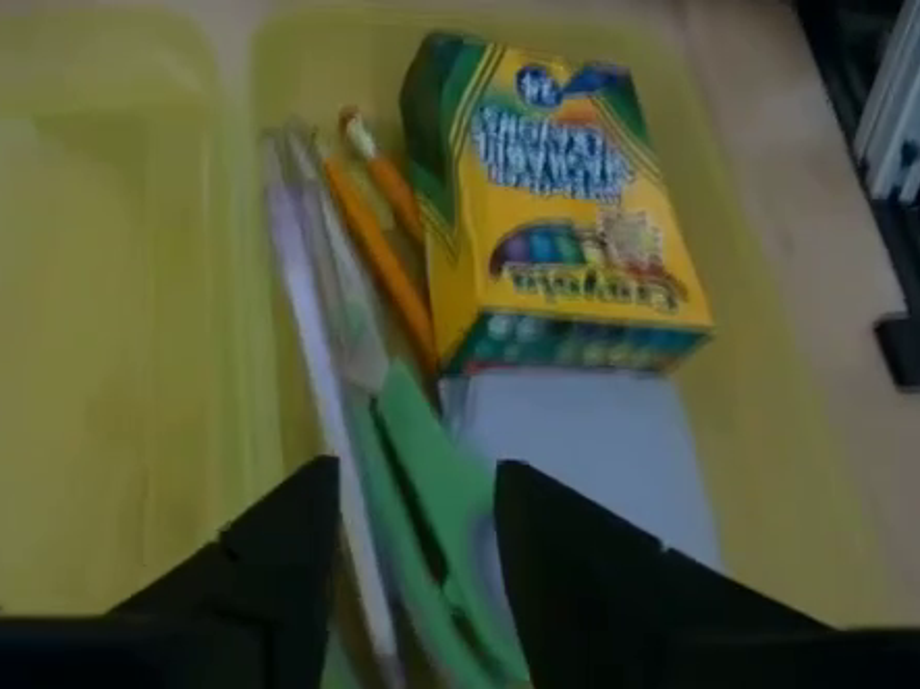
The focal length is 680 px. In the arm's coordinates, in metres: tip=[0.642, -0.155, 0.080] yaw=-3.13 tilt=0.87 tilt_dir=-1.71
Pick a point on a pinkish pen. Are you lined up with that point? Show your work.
Pinkish pen: pixel (306, 293)
Where the gripper would land if it went straight down: (378, 567)
Gap right in the picture ≈ -0.019 m
Gap up in the picture ≈ 0.069 m
Picture right, in the arm's axes = (cos(yaw), sin(yaw)) = (cos(-3.13), sin(-3.13)) = (-1.000, -0.012)
Picture up, in the arm's axes = (-sin(yaw), cos(yaw)) = (0.012, -1.000)
Move = gap right · picture right + gap up · picture up = -0.019 · (-1.000, -0.012) + 0.069 · (0.012, -1.000) = (0.020, -0.069) m
New position = tip + move = (0.642, -0.155) + (0.020, -0.069) = (0.662, -0.224) m
Distance to move = √(0.020² + (-0.069)²) = 0.072 m
Lined up (within 0.02 m)? 0.072 ≥ 0.02, so no
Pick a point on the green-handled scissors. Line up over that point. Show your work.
Green-handled scissors: pixel (426, 499)
Where the gripper would land if it went straight down: (378, 567)
Gap right in the picture ≈ 0.011 m
Gap up in the picture ≈ 0.016 m
Picture right, in the arm's axes = (cos(yaw), sin(yaw)) = (cos(-3.13), sin(-3.13)) = (-1.000, -0.012)
Picture up, in the arm's axes = (-sin(yaw), cos(yaw)) = (0.012, -1.000)
Move = gap right · picture right + gap up · picture up = 0.011 · (-1.000, -0.012) + 0.016 · (0.012, -1.000) = (-0.011, -0.016) m
New position = tip + move = (0.642, -0.155) + (-0.011, -0.016) = (0.631, -0.171) m
Distance to move = √((-0.011)² + (-0.016)²) = 0.019 m
Lined up before moving (within 0.02 m)? 0.019 < 0.02, so yes
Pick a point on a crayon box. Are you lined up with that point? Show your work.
Crayon box: pixel (561, 198)
Where the gripper would land if it went straight down: (378, 567)
Gap right in the picture ≈ 0.049 m
Gap up in the picture ≈ 0.099 m
Picture right, in the arm's axes = (cos(yaw), sin(yaw)) = (cos(-3.13), sin(-3.13)) = (-1.000, -0.012)
Picture up, in the arm's axes = (-sin(yaw), cos(yaw)) = (0.012, -1.000)
Move = gap right · picture right + gap up · picture up = 0.049 · (-1.000, -0.012) + 0.099 · (0.012, -1.000) = (-0.048, -0.100) m
New position = tip + move = (0.642, -0.155) + (-0.048, -0.100) = (0.594, -0.255) m
Distance to move = √((-0.048)² + (-0.100)²) = 0.111 m
Lined up (within 0.02 m)? 0.111 ≥ 0.02, so no
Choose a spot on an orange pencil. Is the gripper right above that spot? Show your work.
Orange pencil: pixel (376, 243)
Where the gripper would land if it went straight down: (378, 567)
Gap right in the picture ≈ 0.000 m
Gap up in the picture ≈ 0.091 m
Picture right, in the arm's axes = (cos(yaw), sin(yaw)) = (cos(-3.13), sin(-3.13)) = (-1.000, -0.012)
Picture up, in the arm's axes = (-sin(yaw), cos(yaw)) = (0.012, -1.000)
Move = gap right · picture right + gap up · picture up = 0.000 · (-1.000, -0.012) + 0.091 · (0.012, -1.000) = (0.001, -0.091) m
New position = tip + move = (0.642, -0.155) + (0.001, -0.091) = (0.643, -0.246) m
Distance to move = √(0.001² + (-0.091)²) = 0.091 m
Lined up (within 0.02 m)? 0.091 ≥ 0.02, so no
